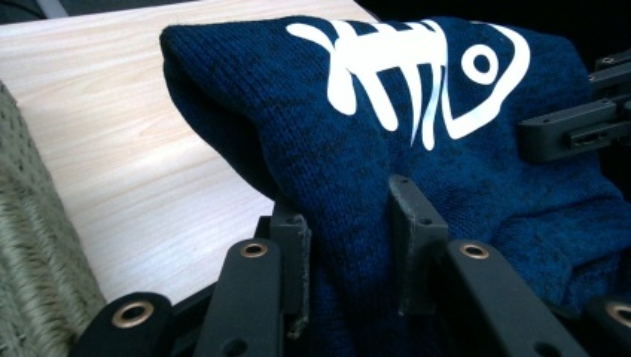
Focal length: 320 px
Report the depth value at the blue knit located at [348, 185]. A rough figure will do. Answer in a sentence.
From the viewpoint of this photo, the blue knit located at [348, 185] is 81mm away.

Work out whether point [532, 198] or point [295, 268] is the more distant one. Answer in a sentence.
Looking at point [532, 198] and point [295, 268], the one further back is point [532, 198].

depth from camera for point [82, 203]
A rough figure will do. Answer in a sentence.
The photo places point [82, 203] at a depth of 244mm.

